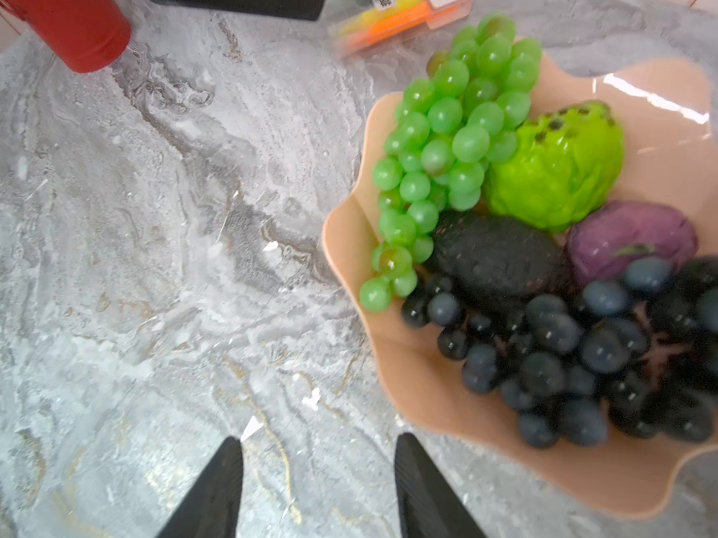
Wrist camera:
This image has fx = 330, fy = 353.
In a 1x2 grid whose cells are indexed by increasing x, which cell contains the purple ball, column 1 or column 0?
Answer: Column 1
Of the two upright gridlines in a rule-of-thirds overlay, which one, left or right, is closer to the fruit bowl near (623, 478)?
Answer: Right
If air were blown at the purple ball from the outside inward toward the photo's middle, which way would the purple ball be pushed, left or right?
Answer: Left
